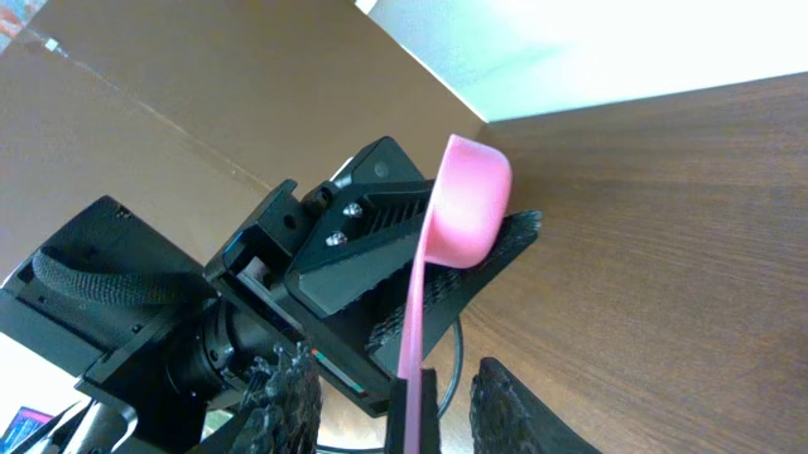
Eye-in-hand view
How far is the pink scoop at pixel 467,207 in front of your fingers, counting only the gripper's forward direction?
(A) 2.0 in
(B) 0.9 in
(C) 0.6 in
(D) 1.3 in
A
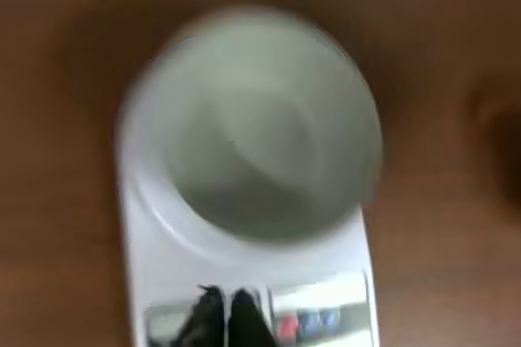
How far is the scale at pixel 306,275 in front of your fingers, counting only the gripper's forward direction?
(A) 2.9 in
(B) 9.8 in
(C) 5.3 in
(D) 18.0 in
C
